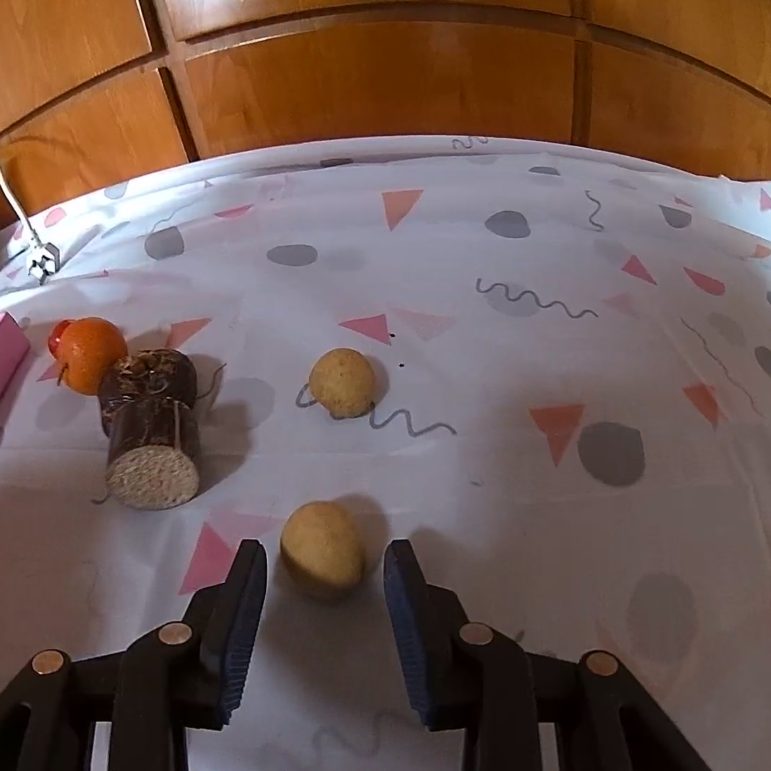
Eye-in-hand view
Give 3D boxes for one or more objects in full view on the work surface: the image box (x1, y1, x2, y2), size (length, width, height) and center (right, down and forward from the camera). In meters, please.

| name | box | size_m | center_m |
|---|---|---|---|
| brown cut vegetable | [105, 396, 199, 510] | [0.034, 0.028, 0.031] | [-0.081, 0.025, 0.138] |

